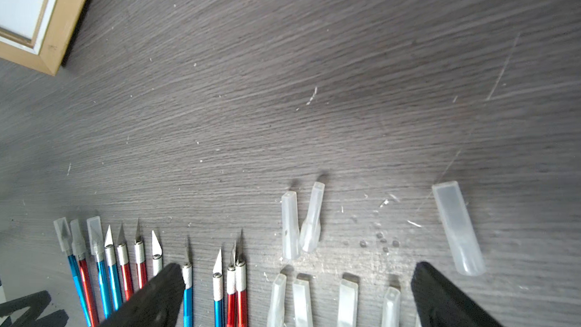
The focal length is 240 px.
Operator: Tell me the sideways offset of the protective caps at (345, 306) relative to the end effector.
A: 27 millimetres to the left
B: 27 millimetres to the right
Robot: B: 27 millimetres to the right
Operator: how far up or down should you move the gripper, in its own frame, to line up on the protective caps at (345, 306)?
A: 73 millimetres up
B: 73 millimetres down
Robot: B: 73 millimetres down
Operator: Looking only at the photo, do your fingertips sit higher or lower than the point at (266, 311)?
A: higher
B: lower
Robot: A: higher
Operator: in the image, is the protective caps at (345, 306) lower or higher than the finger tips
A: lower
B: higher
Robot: A: lower
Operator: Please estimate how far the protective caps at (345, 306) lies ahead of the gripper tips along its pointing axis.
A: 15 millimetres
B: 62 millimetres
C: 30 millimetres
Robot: C: 30 millimetres
